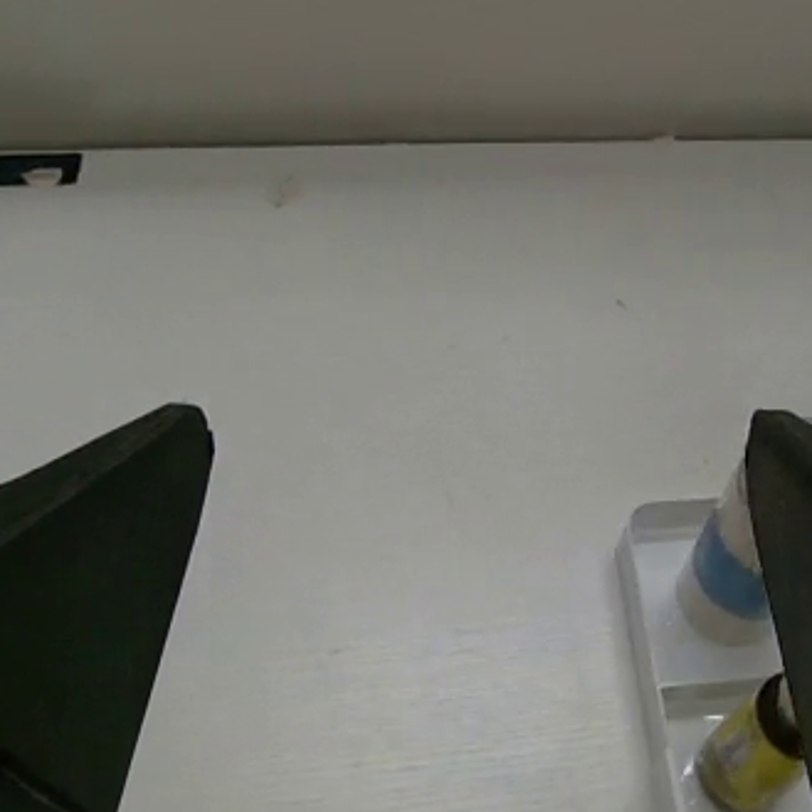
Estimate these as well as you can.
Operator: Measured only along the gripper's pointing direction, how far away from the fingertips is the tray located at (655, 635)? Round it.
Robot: 12 centimeters
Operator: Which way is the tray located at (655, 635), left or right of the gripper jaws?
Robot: right
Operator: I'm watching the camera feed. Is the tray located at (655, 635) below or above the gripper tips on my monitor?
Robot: below
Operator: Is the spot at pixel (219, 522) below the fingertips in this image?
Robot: yes
